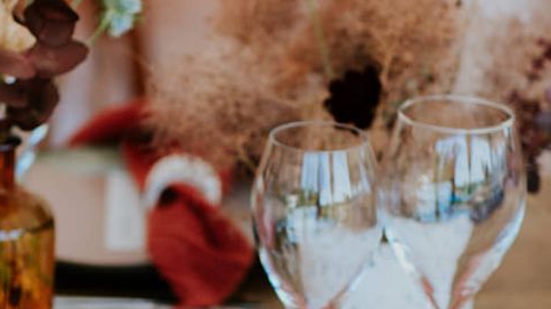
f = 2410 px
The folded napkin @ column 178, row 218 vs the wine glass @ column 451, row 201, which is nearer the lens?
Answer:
the wine glass
